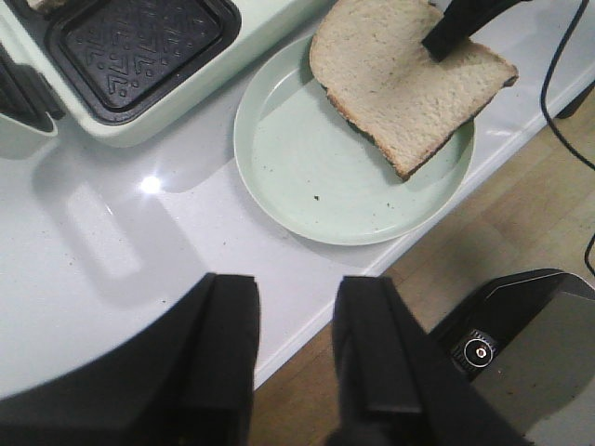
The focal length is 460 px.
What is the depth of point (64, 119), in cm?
41.1
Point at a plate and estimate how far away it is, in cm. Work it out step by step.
Location: (314, 174)
Endpoints: (241, 101), (440, 207)
Apparent size = sqrt((440 - 241)^2 + (207 - 101)^2) = 225 px
True size: about 17.6 cm
Depth = focal length * true size / apparent size = 460 * 17.6 / 225 = 36.0 cm
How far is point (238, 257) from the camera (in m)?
0.36
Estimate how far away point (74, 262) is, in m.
0.37
